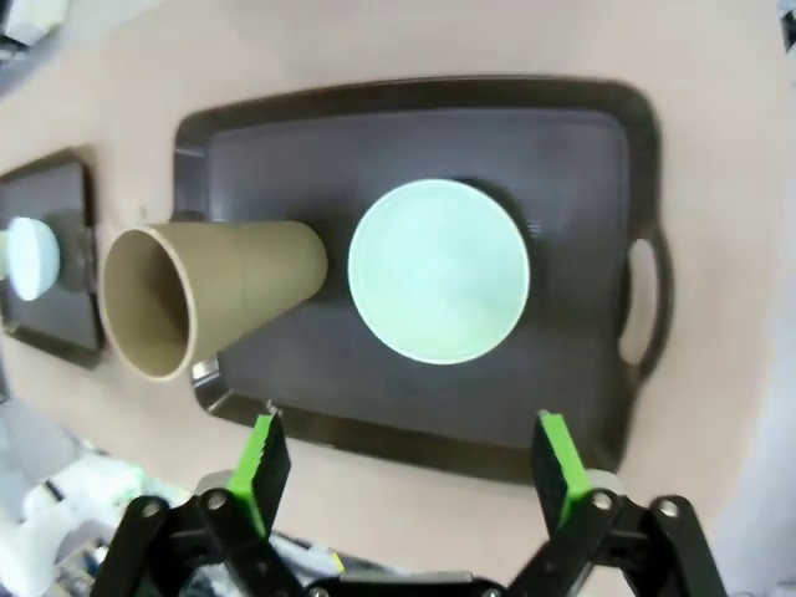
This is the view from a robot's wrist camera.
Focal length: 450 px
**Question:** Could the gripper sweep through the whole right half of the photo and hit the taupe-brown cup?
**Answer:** no

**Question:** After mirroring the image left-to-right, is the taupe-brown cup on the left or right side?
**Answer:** right

